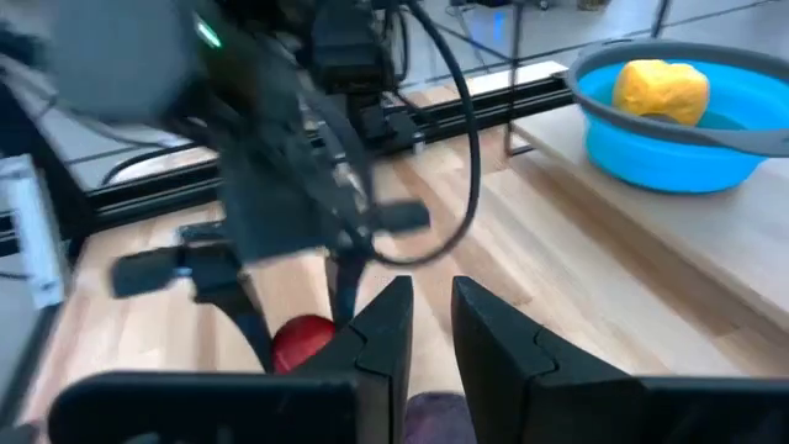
(1) Reading the photo as a north-up map, which of the red fruit at (305, 333) or the yellow fruit at (661, 88) would you reach first when walking in from its southern edge?
Solution: the red fruit
(2) Which way should the camera pan to bring the yellow fruit at (661, 88) to the centre of the view, left or right?
Solution: right
(3) In image coordinates where x increases rightward, what sign, negative or positive, does the horizontal displacement from the yellow fruit at (661, 88) to the red fruit at (305, 333) have?
Solution: negative
